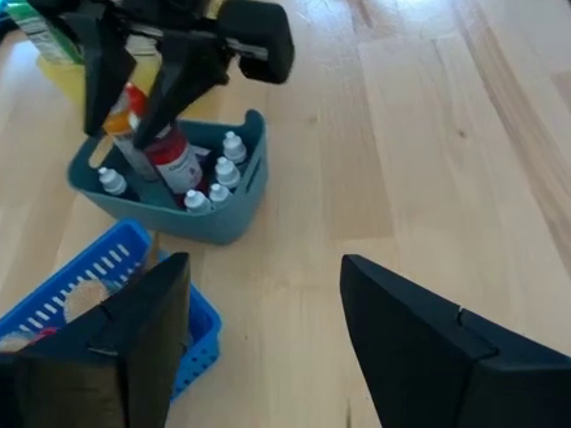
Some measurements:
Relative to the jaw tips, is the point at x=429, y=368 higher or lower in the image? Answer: In the image, the point at x=429, y=368 appears lower than the jaw tips.
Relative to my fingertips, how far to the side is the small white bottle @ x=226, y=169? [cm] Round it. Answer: 1 cm to the left to line up with the small white bottle @ x=226, y=169.
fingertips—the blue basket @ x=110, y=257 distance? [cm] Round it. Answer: Distance is 21 cm.
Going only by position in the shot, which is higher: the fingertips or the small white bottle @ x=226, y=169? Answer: In the shot, the small white bottle @ x=226, y=169 appears higher than the fingertips.
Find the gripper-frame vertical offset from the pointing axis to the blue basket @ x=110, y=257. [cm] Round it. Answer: The gripper's vertical error to the blue basket @ x=110, y=257, expressed in its own frame, is 9 cm down.
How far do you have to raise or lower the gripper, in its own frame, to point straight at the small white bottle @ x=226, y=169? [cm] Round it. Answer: The gripper's vertical error to the small white bottle @ x=226, y=169, expressed in its own frame, is 3 cm down.
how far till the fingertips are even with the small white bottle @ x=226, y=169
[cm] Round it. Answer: 21 cm along the approach axis.
